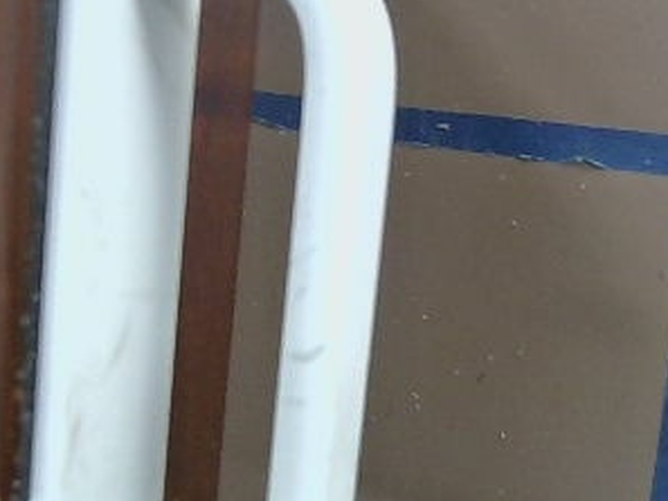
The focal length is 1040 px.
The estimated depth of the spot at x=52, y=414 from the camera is 0.133 m.
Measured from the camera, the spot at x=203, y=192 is 0.162 m away.
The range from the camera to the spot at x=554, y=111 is 0.258 m.
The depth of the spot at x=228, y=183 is 0.171 m.
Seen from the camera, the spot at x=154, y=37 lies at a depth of 0.135 m.
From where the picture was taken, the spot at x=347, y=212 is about 0.126 m away.
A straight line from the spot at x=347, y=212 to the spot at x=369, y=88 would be 0.015 m long.
